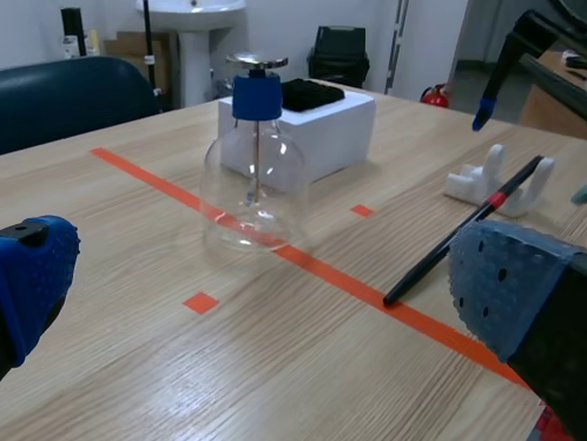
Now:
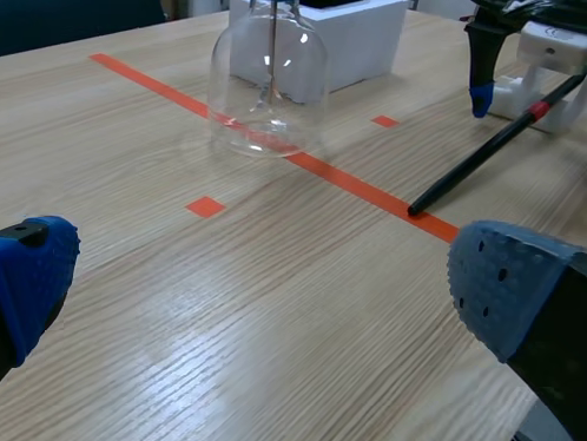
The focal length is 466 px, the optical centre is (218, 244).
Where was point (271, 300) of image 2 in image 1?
[261, 394]
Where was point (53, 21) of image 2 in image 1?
[57, 117]
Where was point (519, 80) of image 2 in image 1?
[479, 170]
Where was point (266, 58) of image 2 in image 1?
[252, 167]
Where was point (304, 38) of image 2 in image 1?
[283, 149]
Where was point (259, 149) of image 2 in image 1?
[248, 243]
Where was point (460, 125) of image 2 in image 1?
[429, 212]
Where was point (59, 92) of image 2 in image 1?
[64, 188]
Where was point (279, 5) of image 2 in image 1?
[261, 124]
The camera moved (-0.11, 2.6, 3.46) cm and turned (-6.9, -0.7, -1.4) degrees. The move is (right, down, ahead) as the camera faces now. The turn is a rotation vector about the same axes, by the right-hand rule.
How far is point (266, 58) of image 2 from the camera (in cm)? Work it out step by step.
In image 1: (252, 167)
Lens distortion: small
Without the rotation = (252, 167) rotated by (6.9, 0.7, 1.4) degrees = (261, 109)
Disparity in y = 109 - 58 = 51 px
Pixels from centre = 109 - 244 = -135 px
Depth = (focal length * move down - pixels from centre * move ahead) / disparity = (466 * 2.6 - (-135) * 3.46) / 51 = (1211.6 - (-467.1)) / 51 = 1678.7 / 51 = 32.9 cm
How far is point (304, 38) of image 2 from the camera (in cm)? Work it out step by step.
In image 1: (283, 149)
Lens distortion: small
Without the rotation = (283, 149) rotated by (6.9, 0.7, 1.4) degrees = (294, 90)
Disparity in y = 90 - 38 = 52 px
Pixels from centre = 90 - 244 = -154 px
Depth = (focal length * move down - pixels from centre * move ahead) / disparity = (466 * 2.6 - (-154) * 3.46) / 52 = (1211.6 - (-532.84)) / 52 = 1744.44 / 52 = 33.5 cm
